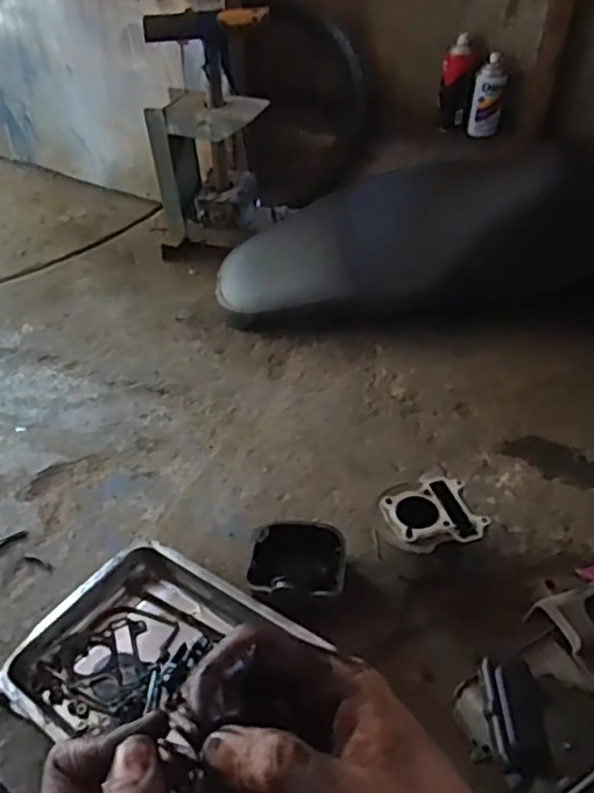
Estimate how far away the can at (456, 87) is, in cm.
142.2
